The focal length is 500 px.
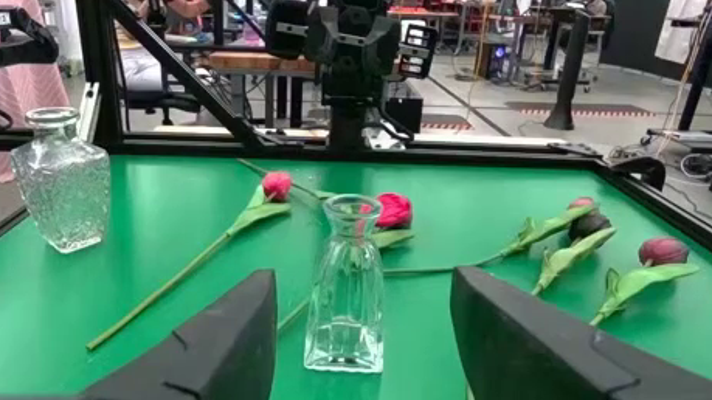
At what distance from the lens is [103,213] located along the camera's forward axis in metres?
0.464

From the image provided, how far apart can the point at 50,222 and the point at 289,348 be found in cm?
25.7

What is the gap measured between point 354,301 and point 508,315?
0.244 meters

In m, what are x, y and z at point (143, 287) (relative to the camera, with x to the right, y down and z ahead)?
(-0.179, 0.074, 0.409)

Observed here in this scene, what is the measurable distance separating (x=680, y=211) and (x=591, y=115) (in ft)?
15.165

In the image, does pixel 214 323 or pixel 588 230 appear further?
pixel 588 230

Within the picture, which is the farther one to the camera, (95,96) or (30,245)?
(95,96)

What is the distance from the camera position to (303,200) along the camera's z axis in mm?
614

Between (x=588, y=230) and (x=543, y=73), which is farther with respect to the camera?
(x=543, y=73)

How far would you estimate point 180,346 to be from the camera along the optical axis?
6.8cm

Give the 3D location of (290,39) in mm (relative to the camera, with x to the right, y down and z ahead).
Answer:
(-75, -183, 573)

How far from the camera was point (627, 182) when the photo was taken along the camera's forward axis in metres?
0.715

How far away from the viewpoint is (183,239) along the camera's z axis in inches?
19.49

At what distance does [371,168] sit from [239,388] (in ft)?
2.232

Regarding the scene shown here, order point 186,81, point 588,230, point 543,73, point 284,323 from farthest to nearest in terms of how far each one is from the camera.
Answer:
1. point 543,73
2. point 186,81
3. point 588,230
4. point 284,323

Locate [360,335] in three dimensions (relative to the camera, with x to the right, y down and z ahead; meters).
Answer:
(0.002, 0.088, 0.330)

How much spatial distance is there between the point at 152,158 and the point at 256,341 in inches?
27.99

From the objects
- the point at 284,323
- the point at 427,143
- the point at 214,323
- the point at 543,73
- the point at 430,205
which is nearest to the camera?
the point at 214,323

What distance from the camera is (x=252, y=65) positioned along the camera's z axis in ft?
6.604

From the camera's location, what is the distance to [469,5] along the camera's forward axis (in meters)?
5.116

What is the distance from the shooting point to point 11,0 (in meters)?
2.988

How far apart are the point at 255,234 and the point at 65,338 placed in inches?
8.43

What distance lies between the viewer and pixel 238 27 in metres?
2.338
